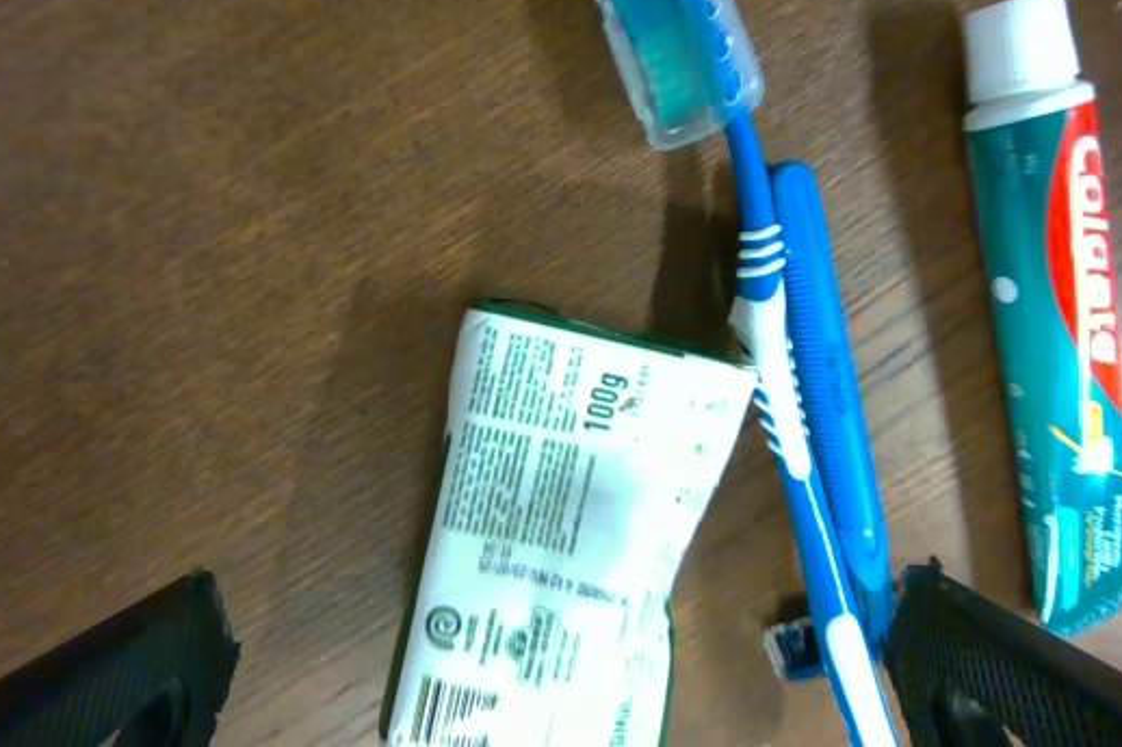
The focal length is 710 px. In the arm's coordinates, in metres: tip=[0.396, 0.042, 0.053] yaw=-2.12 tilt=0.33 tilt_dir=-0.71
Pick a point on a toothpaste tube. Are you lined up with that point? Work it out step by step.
Toothpaste tube: at (1032, 120)
Going straight down, the gripper lands at: (551, 522)
Gap right in the image ≈ 0.094 m
Gap up in the image ≈ 0.075 m
Image right, in the arm's axes = (cos(yaw), sin(yaw)) = (cos(-2.12), sin(-2.12)) = (-0.522, -0.853)
Image up, in the arm's axes = (-sin(yaw), cos(yaw)) = (0.853, -0.522)
Move = gap right × image right + gap up × image up = 0.094 × (-0.522, -0.853) + 0.075 × (0.853, -0.522) = (0.015, -0.119) m
Goal = tip + move = (0.396, 0.042) + (0.015, -0.119) = (0.411, -0.077) m
Length of the move = √(0.015² + (-0.119)²) = 0.120 m
Lined up (within 0.02 m)? 0.120 ≥ 0.02, so no
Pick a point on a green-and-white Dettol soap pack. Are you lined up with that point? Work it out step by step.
Green-and-white Dettol soap pack: at (594, 412)
Going straight down, the gripper lands at: (551, 522)
Gap right in the image ≈ 0.008 m
Gap up in the image ≈ 0.020 m
Image right, in the arm's axes = (cos(yaw), sin(yaw)) = (cos(-2.12), sin(-2.12)) = (-0.522, -0.853)
Image up, in the arm's axes = (-sin(yaw), cos(yaw)) = (0.853, -0.522)
Move = gap right × image right + gap up × image up = 0.008 × (-0.522, -0.853) + 0.020 × (0.853, -0.522) = (0.013, -0.017) m
Goal = tip + move = (0.396, 0.042) + (0.013, -0.017) = (0.409, 0.025) m
Length of the move = √(0.013² + (-0.017)²) = 0.021 m
Lined up (within 0.02 m)? 0.021 ≥ 0.02, so no
